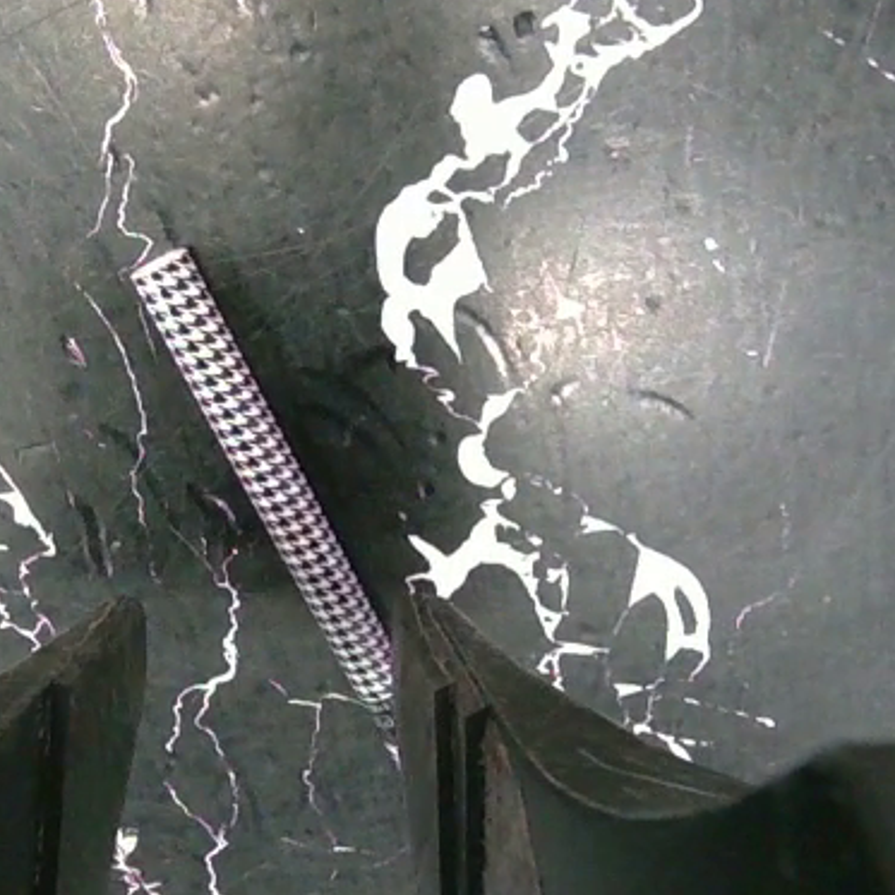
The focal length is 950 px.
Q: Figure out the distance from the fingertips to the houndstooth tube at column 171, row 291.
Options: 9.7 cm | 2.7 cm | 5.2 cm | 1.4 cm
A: 5.2 cm
